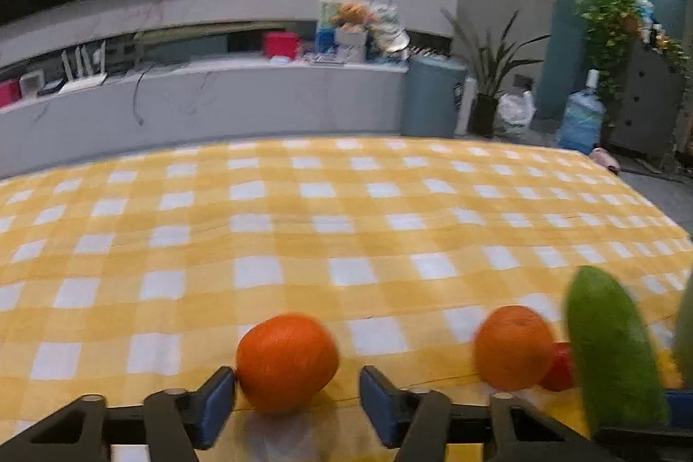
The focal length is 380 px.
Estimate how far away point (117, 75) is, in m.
1.316
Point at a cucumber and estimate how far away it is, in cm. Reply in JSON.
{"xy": [616, 368], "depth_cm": 9.6}
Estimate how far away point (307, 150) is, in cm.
40.5
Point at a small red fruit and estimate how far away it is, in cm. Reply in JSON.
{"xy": [558, 377], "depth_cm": 17.5}
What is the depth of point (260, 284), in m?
0.239
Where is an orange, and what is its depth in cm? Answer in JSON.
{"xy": [288, 357], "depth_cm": 15.5}
